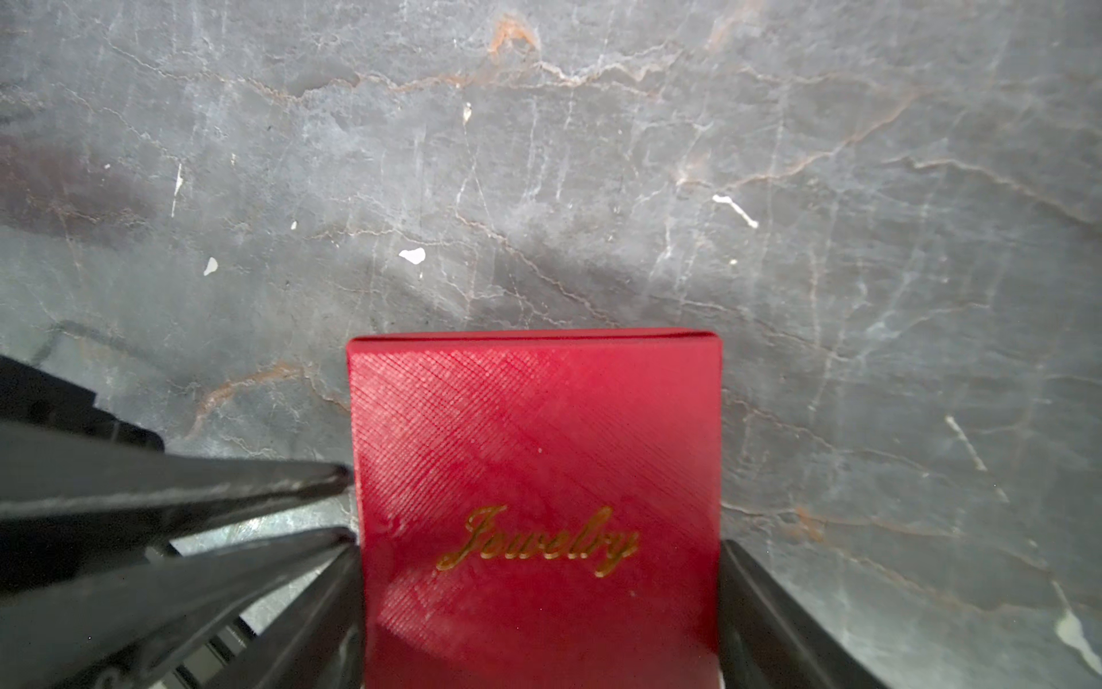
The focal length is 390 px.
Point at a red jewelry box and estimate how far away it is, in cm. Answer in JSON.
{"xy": [537, 446], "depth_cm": 8.4}
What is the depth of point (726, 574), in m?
0.086
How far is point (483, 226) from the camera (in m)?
0.144
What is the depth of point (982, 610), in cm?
10.2
